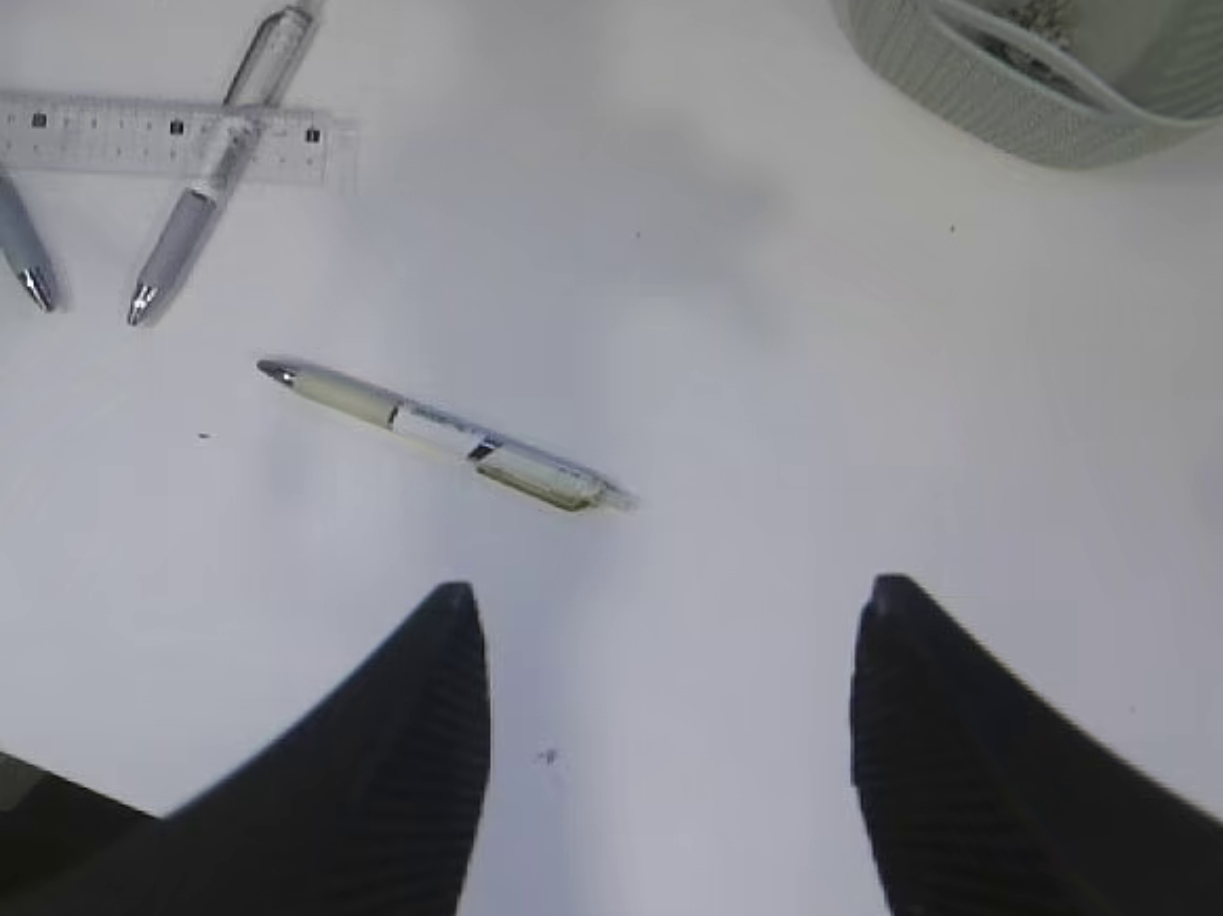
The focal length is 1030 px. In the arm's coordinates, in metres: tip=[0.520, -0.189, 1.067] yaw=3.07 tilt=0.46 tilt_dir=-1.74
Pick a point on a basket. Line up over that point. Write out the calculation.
Basket: at (1217, 1)
Spot straight below the gripper: (619, 478)
Error right in the image ≈ 0.241 m
Error up in the image ≈ 0.191 m
Image right, in the arm's axes = (cos(yaw), sin(yaw)) = (cos(3.07), sin(3.07)) = (-0.997, 0.072)
Image up, in the arm's axes = (-sin(yaw), cos(yaw)) = (-0.072, -0.997)
Move = error right × image right + error up × image up = 0.241 × (-0.997, 0.072) + 0.191 × (-0.072, -0.997) = (-0.254, -0.173) m
New position = tip + move = (0.520, -0.189) + (-0.254, -0.173) = (0.266, -0.362) m
Length of the move = √((-0.254)² + (-0.173)²) = 0.307 m
Lined up before the move (within 0.02 m)? 0.307 ≥ 0.02, so no
